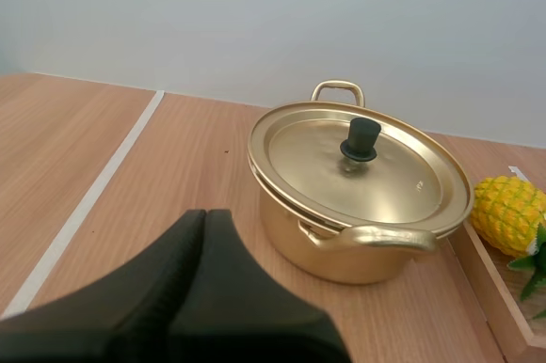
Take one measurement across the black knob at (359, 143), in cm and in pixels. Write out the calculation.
True span ≈ 3.3 cm
Opposite edges: (356, 160), (364, 117)
Span in the image = √((364 − 356)² + (160 − 117)²) = 44 px
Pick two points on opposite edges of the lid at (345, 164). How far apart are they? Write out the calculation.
True span ≈ 16.7 cm
Opposite edges: (249, 155), (466, 177)
Span in the image = √((466 − 249)² + (177 − 155)²) = 218 px
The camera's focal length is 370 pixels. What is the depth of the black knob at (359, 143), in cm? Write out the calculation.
Distance = focal length × true span / span in the image = 370 × 3.3 / 44 = 27.8 cm
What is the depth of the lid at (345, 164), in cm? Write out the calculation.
Distance = focal length × true span / span in the image = 370 × 16.7 / 218 = 28.3 cm
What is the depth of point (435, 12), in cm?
41.0
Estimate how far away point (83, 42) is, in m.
0.471
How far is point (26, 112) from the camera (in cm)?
41.5
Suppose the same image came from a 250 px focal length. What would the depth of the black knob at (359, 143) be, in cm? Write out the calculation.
Distance = focal length × true span / span in the image = 250 × 3.3 / 44 = 18.8 cm
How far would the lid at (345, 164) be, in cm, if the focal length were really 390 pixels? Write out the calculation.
Distance = focal length × true span / span in the image = 390 × 16.7 / 218 = 29.9 cm
